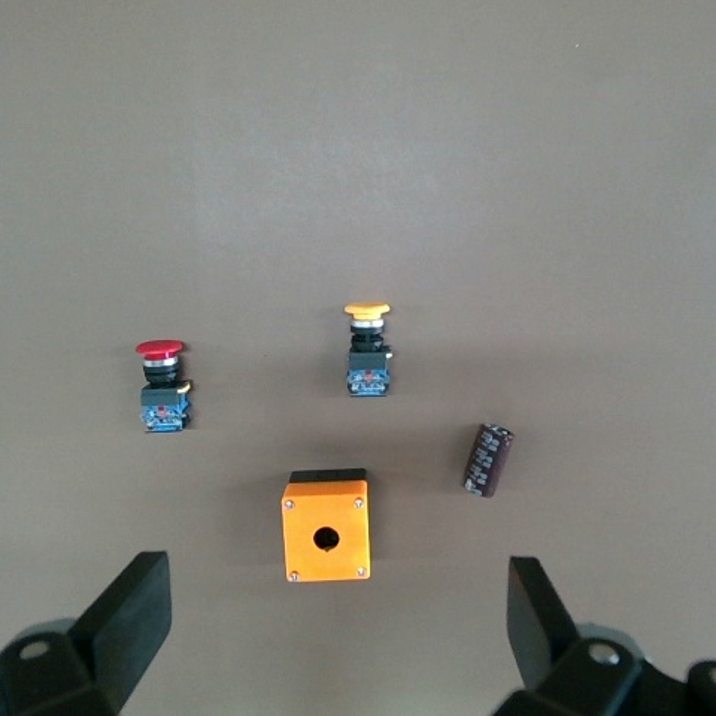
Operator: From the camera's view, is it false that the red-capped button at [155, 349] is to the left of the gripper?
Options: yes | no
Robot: no
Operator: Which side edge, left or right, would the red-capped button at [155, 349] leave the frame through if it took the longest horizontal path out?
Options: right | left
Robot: right
